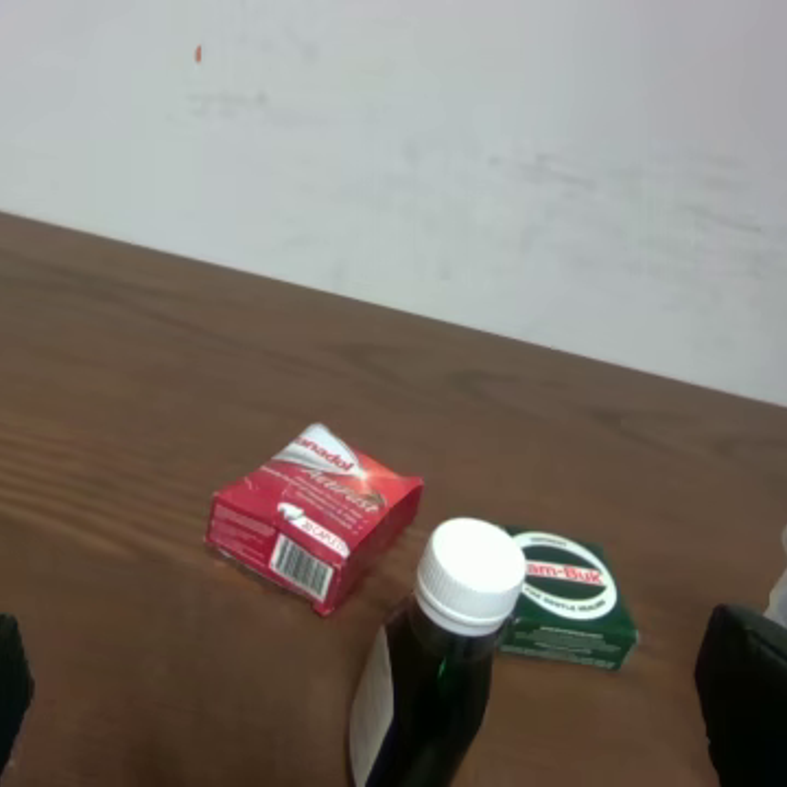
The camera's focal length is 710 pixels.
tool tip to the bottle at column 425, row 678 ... 132 mm.
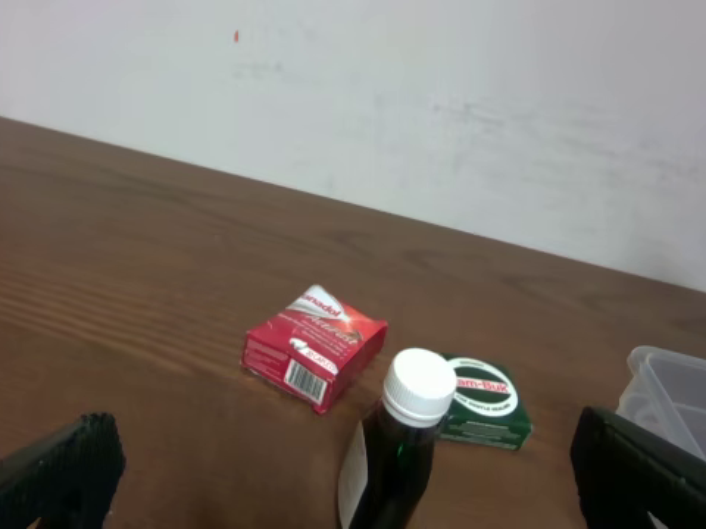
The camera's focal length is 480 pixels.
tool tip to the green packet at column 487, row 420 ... 250 mm.
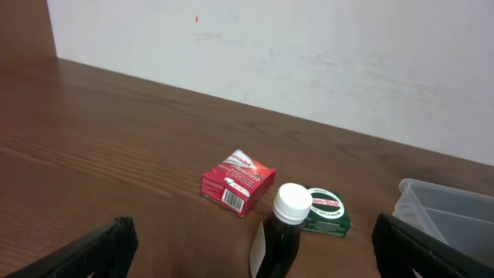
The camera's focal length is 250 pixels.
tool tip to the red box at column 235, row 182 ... 224 mm.
